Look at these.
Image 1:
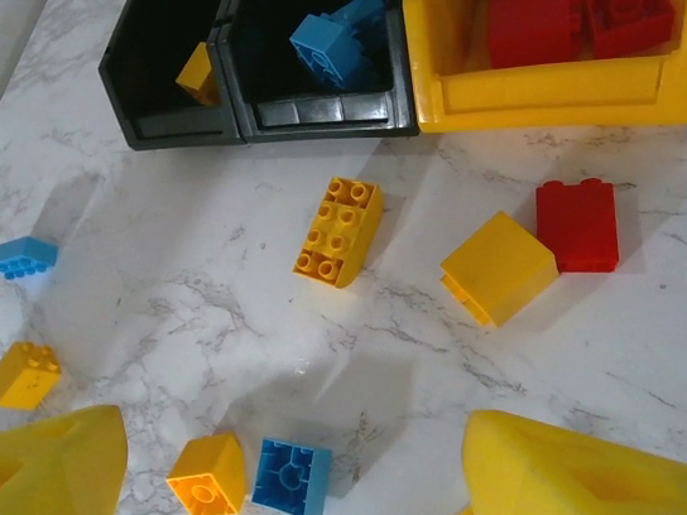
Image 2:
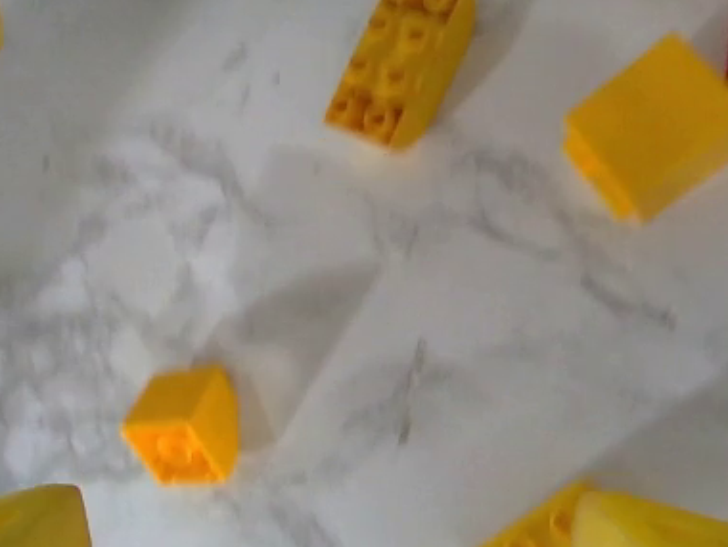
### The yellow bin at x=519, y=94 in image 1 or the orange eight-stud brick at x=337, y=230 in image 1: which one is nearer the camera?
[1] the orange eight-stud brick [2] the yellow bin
[2] the yellow bin

